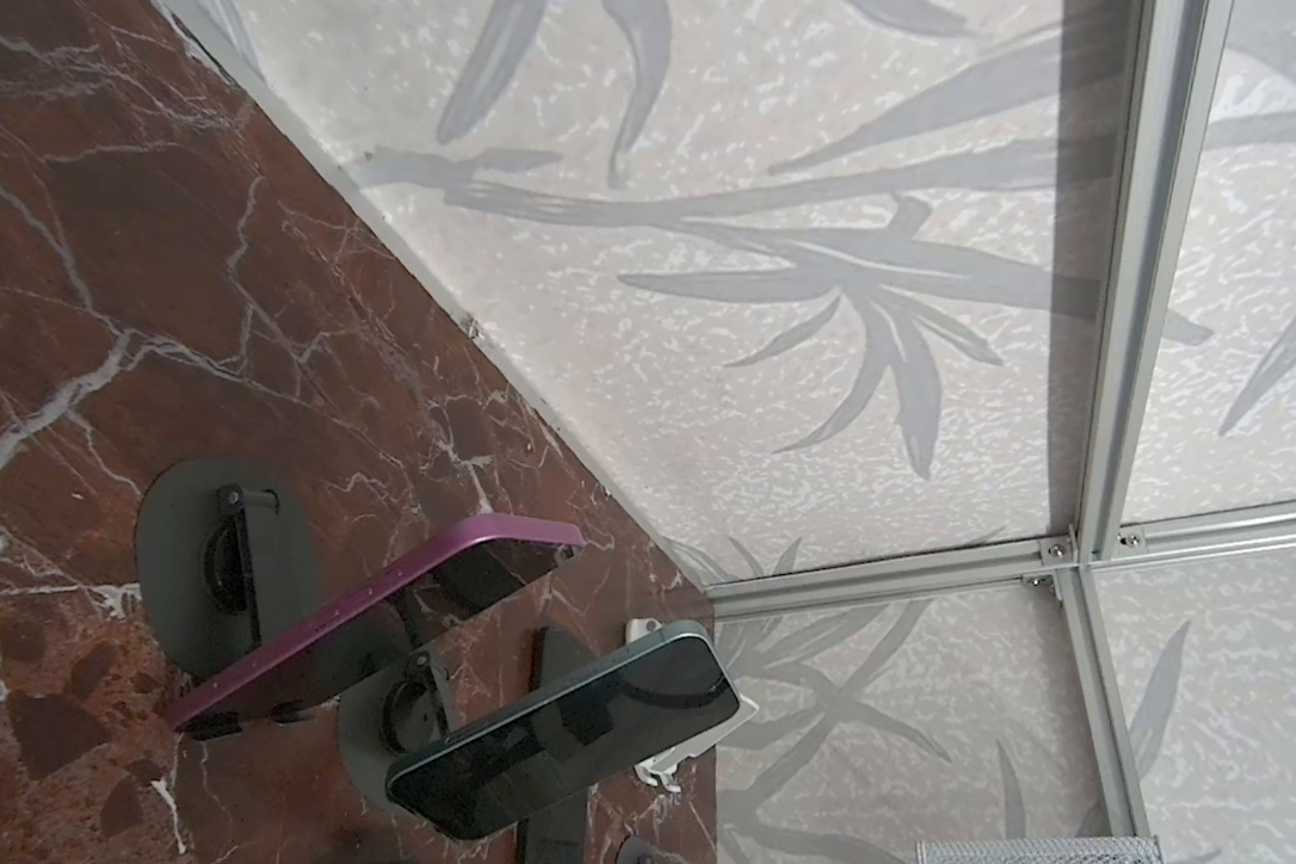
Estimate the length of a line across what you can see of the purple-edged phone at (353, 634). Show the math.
True span ≈ 13.5 cm
Endpoints: (221, 711), (548, 521)
Span in the image = sqrt((548 - 221)^2 + (711 - 521)^2) = 378 px
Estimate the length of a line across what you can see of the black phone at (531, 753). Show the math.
True span ≈ 14.6 cm
Endpoints: (413, 812), (718, 662)
Span in the image = sqrt((718 - 413)^2 + (812 - 662)^2) = 340 px
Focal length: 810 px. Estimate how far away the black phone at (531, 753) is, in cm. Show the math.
Distance = focal length * true span / span in the image = 810 * 14.6 / 340 = 34.8 cm
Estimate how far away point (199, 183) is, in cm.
33.1
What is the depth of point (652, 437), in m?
0.677
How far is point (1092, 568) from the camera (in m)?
0.792
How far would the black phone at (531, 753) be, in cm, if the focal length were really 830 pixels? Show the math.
Distance = focal length * true span / span in the image = 830 * 14.6 / 340 = 35.6 cm
